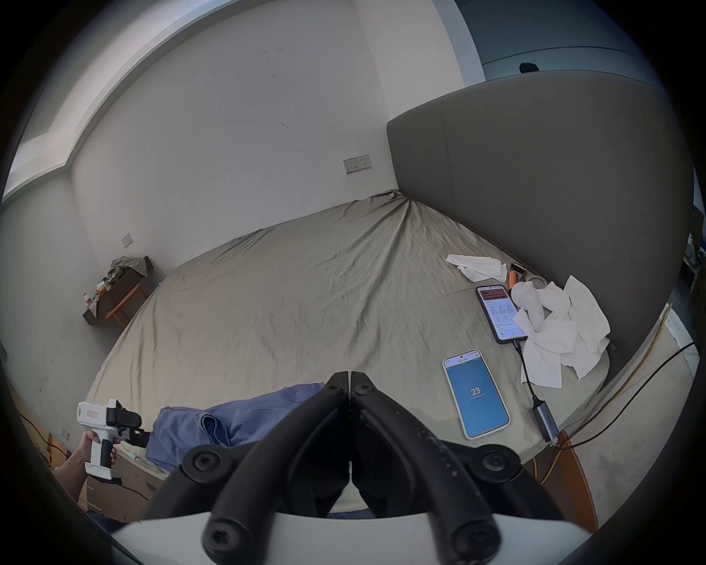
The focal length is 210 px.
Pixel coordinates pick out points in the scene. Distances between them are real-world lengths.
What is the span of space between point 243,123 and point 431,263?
144.0cm

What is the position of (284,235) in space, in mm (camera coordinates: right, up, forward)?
(-393, 275, 1134)

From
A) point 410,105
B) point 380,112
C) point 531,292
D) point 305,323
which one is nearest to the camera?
point 531,292

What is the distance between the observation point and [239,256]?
3.451 ft

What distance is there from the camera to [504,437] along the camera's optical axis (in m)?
0.191

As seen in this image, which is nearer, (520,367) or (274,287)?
(520,367)

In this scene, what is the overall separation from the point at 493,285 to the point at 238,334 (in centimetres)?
68.3

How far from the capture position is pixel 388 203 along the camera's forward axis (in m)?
1.155

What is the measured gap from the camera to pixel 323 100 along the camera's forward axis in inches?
39.15

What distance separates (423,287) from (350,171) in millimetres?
1116

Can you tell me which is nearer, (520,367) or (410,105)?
(520,367)

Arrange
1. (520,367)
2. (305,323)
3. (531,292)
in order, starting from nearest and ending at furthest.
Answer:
1. (520,367)
2. (531,292)
3. (305,323)

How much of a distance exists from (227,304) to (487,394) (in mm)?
793

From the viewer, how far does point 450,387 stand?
0.944 ft

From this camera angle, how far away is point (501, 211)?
18.82 inches

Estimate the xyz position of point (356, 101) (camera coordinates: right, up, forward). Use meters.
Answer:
(0.019, 1.178, 1.018)

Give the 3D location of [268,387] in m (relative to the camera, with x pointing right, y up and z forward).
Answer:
(-0.171, -0.210, 0.367)

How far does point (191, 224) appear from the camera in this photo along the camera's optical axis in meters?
1.280

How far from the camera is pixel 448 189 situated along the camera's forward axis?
2.373 feet

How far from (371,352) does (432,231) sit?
54.7cm

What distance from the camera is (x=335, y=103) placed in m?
1.015

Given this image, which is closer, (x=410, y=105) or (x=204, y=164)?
(x=410, y=105)

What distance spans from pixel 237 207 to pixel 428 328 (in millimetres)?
1478
